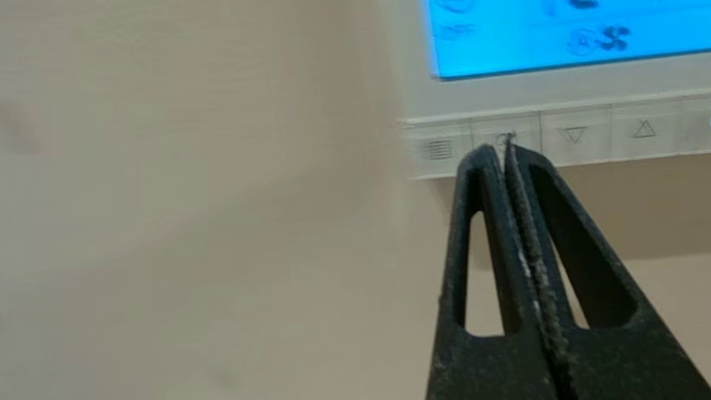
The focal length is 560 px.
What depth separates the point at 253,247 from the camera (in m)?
0.171

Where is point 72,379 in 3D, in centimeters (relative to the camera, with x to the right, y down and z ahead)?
(-10.2, 6.5, 21.7)

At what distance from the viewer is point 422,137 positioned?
0.125 meters

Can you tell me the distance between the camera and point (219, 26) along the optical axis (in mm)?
137

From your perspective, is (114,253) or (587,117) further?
(114,253)

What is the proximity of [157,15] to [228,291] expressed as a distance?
85 millimetres

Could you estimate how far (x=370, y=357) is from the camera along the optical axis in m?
0.187

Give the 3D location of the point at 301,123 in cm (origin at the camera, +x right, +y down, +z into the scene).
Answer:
(-1.3, -2.0, 14.6)

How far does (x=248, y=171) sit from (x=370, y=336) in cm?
6.7

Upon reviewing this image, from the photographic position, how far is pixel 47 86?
0.154 m

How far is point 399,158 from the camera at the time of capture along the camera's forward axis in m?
0.146

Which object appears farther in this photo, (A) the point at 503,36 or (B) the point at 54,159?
(B) the point at 54,159

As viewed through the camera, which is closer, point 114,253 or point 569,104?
point 569,104

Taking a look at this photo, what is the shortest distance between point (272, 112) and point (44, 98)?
61mm

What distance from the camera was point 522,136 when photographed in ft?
0.395

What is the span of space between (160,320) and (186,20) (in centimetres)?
10.3

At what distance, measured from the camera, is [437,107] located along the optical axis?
4.76 inches
